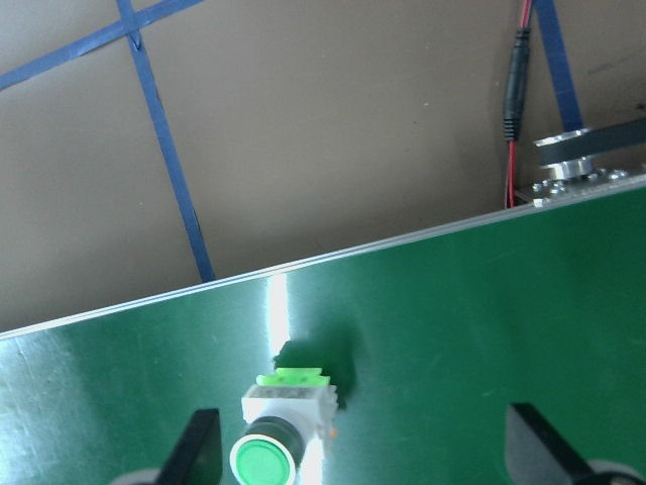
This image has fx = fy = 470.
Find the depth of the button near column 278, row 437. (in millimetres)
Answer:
208 millimetres
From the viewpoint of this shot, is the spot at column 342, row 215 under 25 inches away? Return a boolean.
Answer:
true
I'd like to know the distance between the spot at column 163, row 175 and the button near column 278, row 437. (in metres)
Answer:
0.192 metres
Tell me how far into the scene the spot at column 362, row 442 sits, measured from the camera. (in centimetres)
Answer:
24.0 centimetres
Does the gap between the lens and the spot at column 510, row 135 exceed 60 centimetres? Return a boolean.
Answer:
false
